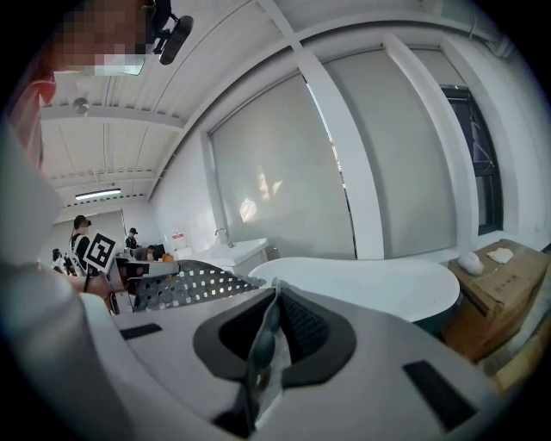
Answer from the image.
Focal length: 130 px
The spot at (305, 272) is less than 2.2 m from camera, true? Yes.
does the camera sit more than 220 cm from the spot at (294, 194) No.
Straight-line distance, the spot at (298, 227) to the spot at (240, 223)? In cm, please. About 75.6 cm.
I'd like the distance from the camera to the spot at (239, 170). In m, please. About 1.514 m.
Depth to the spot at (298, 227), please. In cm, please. About 130.1 cm.
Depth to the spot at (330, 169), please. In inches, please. About 42.2 in.
